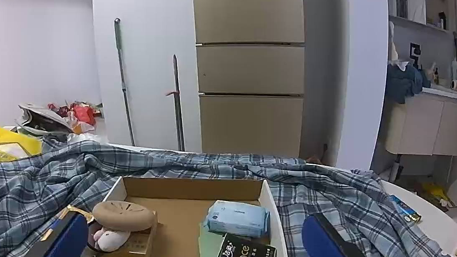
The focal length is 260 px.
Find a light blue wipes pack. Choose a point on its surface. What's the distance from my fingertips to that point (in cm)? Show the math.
Where the fingertips would meet: at (195, 210), depth: about 12.9 cm
Light blue wipes pack: at (234, 218), depth: about 33.0 cm
Ahead = object depth - fingertip depth = 33.0 - 12.9 = 20.1 cm
Right of the fingertips: about 5.5 cm
Down from the fingertips: about 6.8 cm
Straight-line distance = sqrt(ahead^2 + right^2 + down^2) = sqrt(20.1^2 + 5.5^2 + 6.8^2) = 21.9 cm
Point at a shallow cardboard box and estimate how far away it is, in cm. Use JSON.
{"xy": [181, 203], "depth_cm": 41.4}
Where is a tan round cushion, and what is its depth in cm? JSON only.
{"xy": [111, 214], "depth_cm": 29.1}
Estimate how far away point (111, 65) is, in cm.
188.3
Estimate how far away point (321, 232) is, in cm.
9.1
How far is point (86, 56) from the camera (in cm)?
332.1
